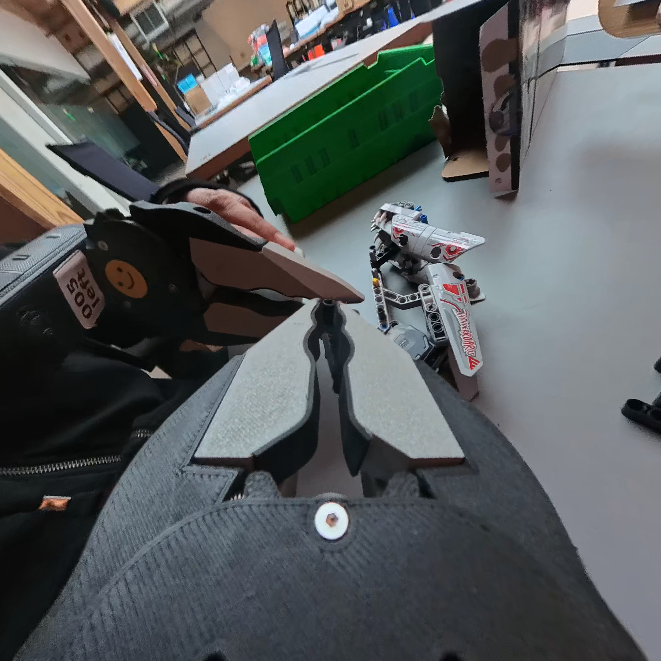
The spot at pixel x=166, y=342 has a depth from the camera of 32.9 centimetres.
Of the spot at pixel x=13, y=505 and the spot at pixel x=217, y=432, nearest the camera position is the spot at pixel x=217, y=432.
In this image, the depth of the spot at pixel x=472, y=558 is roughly 4.5 centimetres.
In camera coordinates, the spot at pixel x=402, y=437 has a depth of 6.9 centimetres.
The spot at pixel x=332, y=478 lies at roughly 18.3 centimetres from the camera.
